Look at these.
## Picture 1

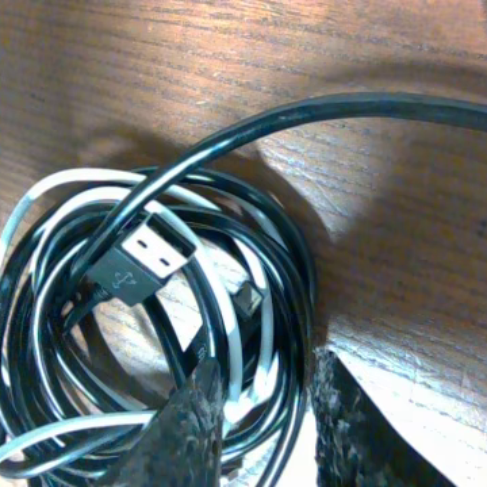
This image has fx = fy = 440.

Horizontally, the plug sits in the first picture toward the left.
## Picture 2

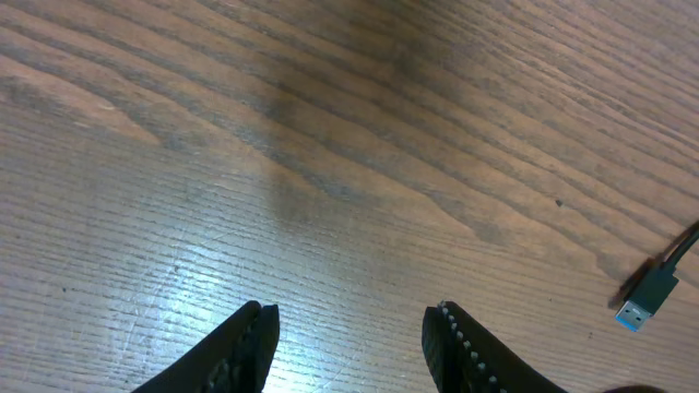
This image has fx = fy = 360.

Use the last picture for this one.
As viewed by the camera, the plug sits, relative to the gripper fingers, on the right.
